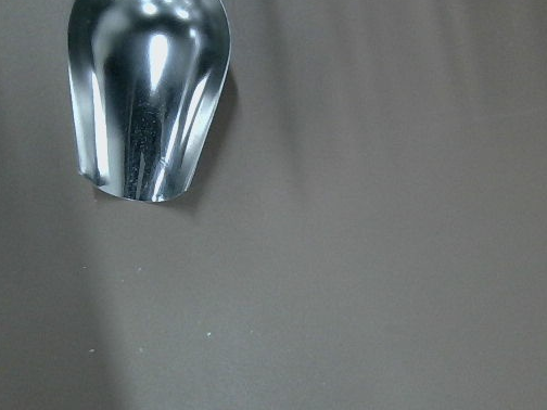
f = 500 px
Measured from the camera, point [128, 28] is 30 cm away.
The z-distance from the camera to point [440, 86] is 36 cm.
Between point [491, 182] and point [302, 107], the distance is 15 cm.
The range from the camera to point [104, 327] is 33 cm.
